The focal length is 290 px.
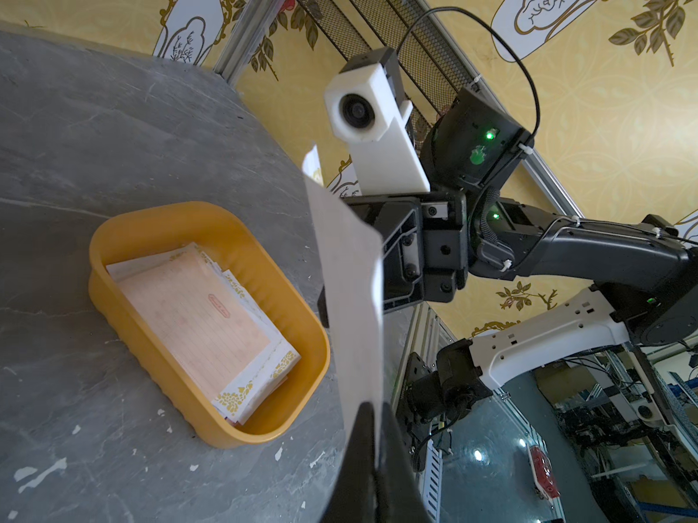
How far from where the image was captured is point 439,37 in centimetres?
52.7

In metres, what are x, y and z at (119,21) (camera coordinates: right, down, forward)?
(-0.375, -0.371, 0.498)

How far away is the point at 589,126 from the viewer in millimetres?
544

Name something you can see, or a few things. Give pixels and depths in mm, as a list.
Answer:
- mustard-yellow storage box (239, 434): 250 mm

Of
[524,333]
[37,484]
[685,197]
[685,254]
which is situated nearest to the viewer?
[37,484]

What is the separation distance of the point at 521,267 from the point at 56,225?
43.6 centimetres

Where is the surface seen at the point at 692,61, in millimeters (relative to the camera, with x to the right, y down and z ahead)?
(606, -330, 461)

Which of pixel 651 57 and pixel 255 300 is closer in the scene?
pixel 255 300

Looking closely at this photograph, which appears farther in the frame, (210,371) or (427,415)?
(427,415)

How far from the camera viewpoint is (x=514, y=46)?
1.778 ft

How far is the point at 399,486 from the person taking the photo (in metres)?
0.063

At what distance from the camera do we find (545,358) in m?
0.379

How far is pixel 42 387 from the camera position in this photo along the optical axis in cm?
24.0

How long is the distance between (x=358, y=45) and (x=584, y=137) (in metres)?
0.501

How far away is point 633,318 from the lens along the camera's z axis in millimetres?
320

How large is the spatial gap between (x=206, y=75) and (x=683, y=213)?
1030 millimetres

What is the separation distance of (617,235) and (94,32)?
2.497ft

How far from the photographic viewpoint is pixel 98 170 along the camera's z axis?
1.193 ft
